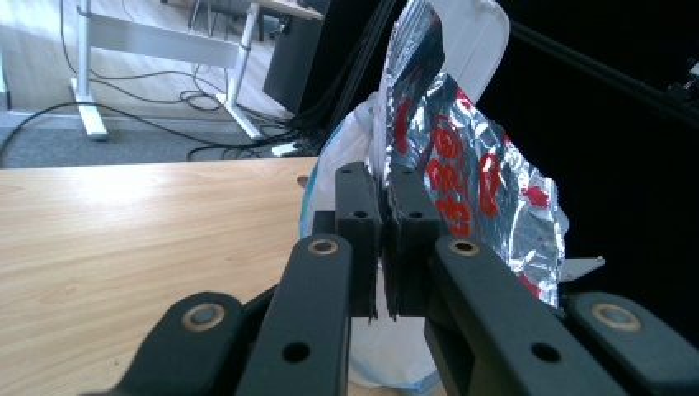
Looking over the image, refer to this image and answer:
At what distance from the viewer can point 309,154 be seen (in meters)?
2.069

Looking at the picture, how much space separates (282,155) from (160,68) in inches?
41.68

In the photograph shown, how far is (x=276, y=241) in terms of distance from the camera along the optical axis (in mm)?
511

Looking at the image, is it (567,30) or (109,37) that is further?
(109,37)

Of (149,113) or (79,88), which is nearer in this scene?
(79,88)

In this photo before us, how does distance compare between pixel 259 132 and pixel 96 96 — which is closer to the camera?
pixel 96 96

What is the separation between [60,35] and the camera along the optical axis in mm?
2049

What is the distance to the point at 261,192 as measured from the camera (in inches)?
23.16

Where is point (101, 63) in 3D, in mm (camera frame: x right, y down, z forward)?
(-1404, -763, 2007)

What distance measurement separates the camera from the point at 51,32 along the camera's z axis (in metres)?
2.043

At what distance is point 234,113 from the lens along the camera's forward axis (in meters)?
2.150

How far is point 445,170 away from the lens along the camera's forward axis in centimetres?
14.3

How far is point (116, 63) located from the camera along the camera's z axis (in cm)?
207.6

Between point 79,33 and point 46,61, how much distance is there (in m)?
0.466

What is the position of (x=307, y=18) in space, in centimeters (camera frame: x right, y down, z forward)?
(-20.2, -85.9, 170.7)

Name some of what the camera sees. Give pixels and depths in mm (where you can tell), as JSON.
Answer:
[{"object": "foil packet", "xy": [462, 175]}, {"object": "bin", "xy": [347, 139], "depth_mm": 313}]

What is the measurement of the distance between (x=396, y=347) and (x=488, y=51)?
304mm

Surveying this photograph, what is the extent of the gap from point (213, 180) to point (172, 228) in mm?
130
